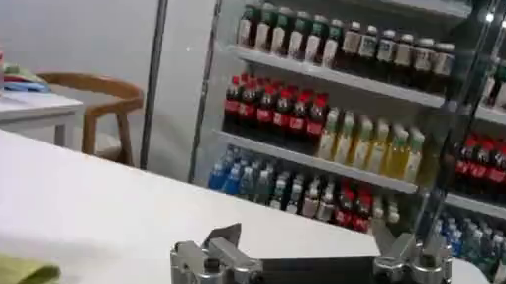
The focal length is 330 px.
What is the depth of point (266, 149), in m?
1.377
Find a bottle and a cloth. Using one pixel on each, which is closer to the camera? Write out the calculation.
Bottle: at (300, 32), depth: about 130.1 cm
Cloth: at (18, 280), depth: about 34.8 cm
Compare the depths: 34.8 < 130.1
Closer: cloth
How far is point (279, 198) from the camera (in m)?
1.449
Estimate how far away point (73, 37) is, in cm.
206.1
